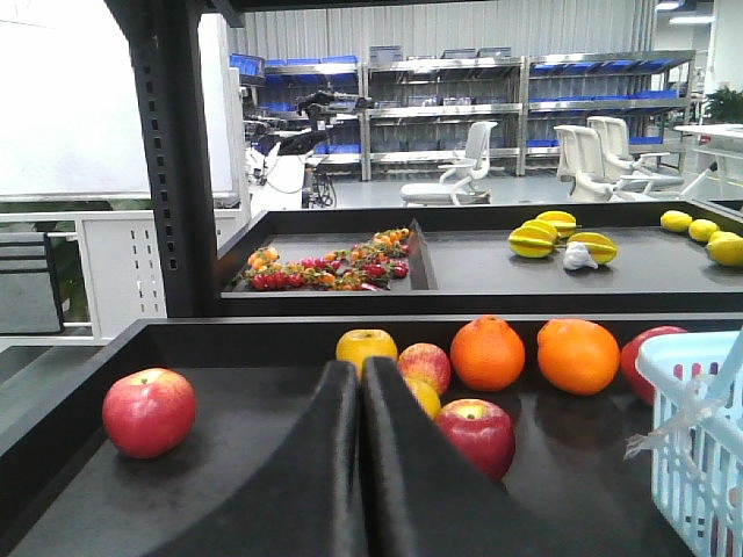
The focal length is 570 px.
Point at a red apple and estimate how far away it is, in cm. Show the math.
Pixel: (148, 405)
Edges: (132, 375), (169, 449)
Size in the image = √((169 − 132)² + (449 − 375)²) = 83 px
Real size ≈ 8.7 cm
Distance from the camera = focal length × real size ÷ size in the image = 570 × 8.7 ÷ 83 = 59.7 cm
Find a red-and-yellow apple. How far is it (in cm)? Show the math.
Pixel: (424, 362)
Edges: (403, 351), (451, 377)
Size in the image = √((451 − 403)² + (377 − 351)²) = 55 px
Real size ≈ 6.7 cm
Distance from the camera = focal length × real size ÷ size in the image = 570 × 6.7 ÷ 55 = 69.4 cm
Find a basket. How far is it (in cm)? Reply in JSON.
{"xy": [698, 461], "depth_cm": 43.2}
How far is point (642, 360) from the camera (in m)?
0.485
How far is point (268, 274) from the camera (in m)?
1.182
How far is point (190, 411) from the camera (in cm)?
63.0
